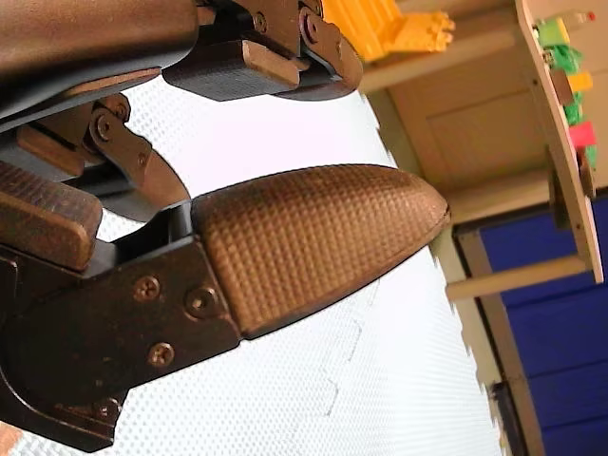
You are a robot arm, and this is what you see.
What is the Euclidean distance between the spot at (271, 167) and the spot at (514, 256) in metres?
Around 2.48 m.
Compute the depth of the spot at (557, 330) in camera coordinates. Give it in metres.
It's about 2.66 m away.
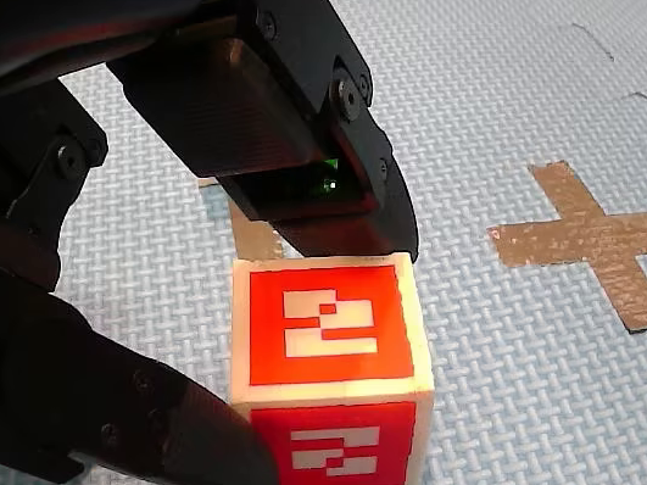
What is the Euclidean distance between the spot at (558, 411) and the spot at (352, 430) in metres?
Around 0.06 m.
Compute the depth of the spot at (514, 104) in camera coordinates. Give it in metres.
It's about 0.26 m away.
